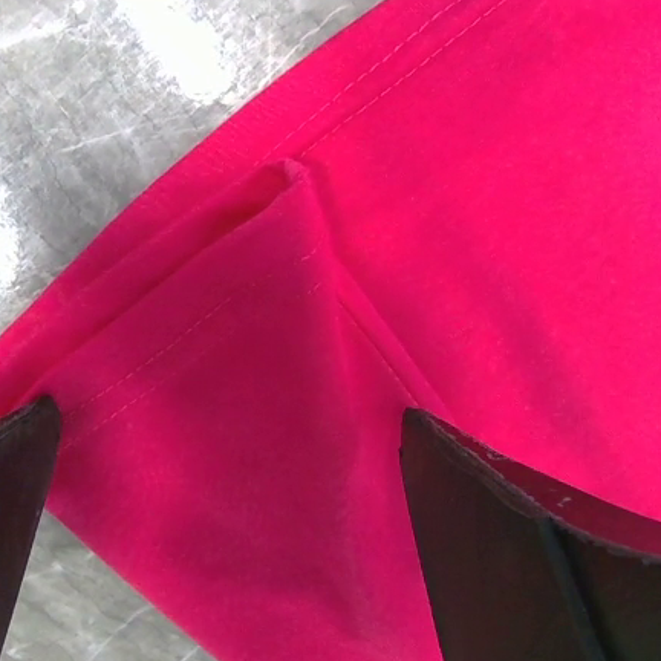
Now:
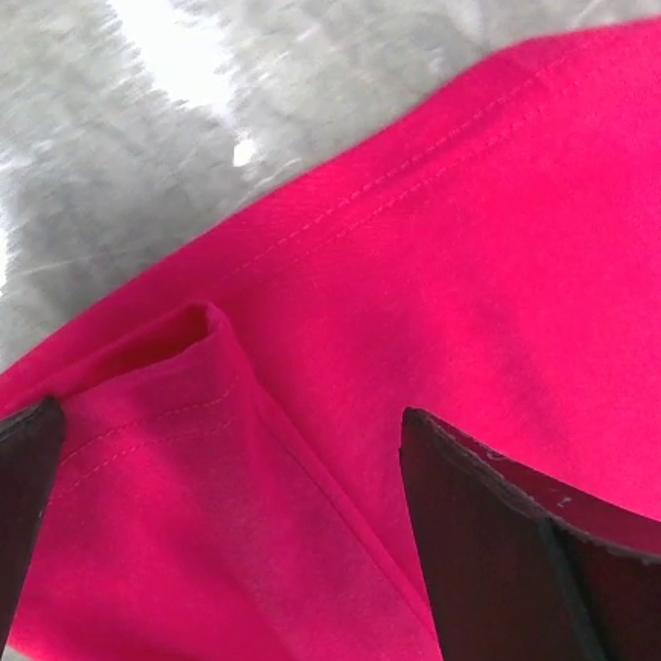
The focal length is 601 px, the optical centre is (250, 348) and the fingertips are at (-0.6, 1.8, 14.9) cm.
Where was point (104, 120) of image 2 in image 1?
out of view
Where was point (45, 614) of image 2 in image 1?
[122, 518]
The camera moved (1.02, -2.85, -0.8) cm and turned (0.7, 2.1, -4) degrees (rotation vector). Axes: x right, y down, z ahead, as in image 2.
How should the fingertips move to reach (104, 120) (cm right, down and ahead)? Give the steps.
Match in image 1: out of view, so can't triangulate
Depth by eye ≈ 13.5 cm
Right of the camera = (x − centre x) × depth ÷ focal length = (104 − 250) × 13.5 ÷ 601 = -3.3 cm
Down from the camera = (y − centre y) × depth ÷ focal length = (120 − 348) × 13.5 ÷ 601 = -5.1 cm
Offset = (right, down, depth) − fingertips = (-3.3, -5.1, 13.5) − (-0.6, 1.8, 14.9) = (-2.7, -6.9, -1.4) cm
Would closing now pinch that exact spot? no
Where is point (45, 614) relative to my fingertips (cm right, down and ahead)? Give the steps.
Match in image 1: (122, 518)
Lens distortion: small
Corrected for the turn = (122, 518) rotated by (-0.7, -2.1, 4) degrees = (86, 517)
Disparity in y = 517 − 614 = -97 px
Pixels from centre = 517 − 348 = 169 px
Depth = (focal length × move down − pixels from centre × move ahead) ÷ disparity = (601 × (-2.85) − 169 × (-0.8)) ÷ (-97) = (-1712.85 − (-135.2)) ÷ (-97) = -1577.65 ÷ (-97) = 16.3 cm
Right of the camera = (x − centre x) × depth ÷ focal length = (45 − 250) × 16.3 ÷ 601 = -5.6 cm
Down from the camera = (y − centre y) × depth ÷ focal length = (614 − 348) × 16.3 ÷ 601 = 7.2 cm
Offset = (right, down, depth) − fingertips = (-5.6, 7.2, 16.3) − (-0.6, 1.8, 14.9) = (-5.0, 5.4, 1.4) cm
Would closing now pinch that exact spot? no
